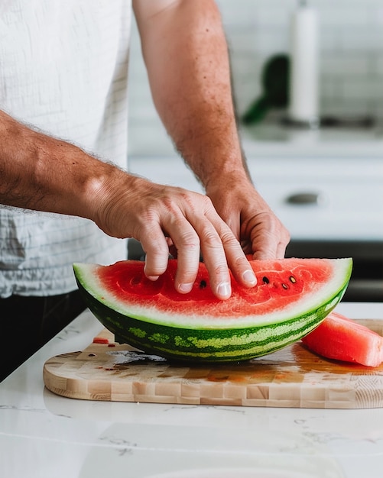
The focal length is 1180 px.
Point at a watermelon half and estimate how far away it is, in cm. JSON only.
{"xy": [211, 315], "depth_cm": 126.7}
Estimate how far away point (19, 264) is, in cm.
166.6
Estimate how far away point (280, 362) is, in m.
1.31
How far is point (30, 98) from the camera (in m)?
1.60
